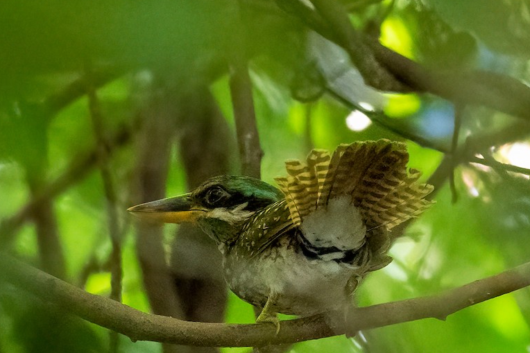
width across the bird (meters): 0.083
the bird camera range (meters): 0.587
